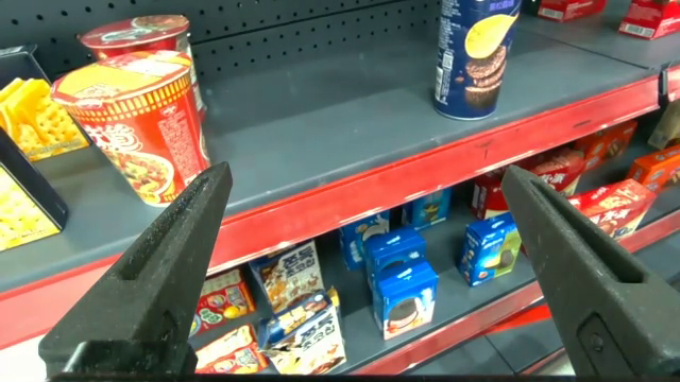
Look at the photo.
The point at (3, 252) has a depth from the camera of 10.4 inches.
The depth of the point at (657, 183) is 30.2 inches.
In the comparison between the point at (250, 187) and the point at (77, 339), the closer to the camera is the point at (77, 339).
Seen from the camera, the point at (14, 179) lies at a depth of 9.5 inches.
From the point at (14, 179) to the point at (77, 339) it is 10.1 inches.
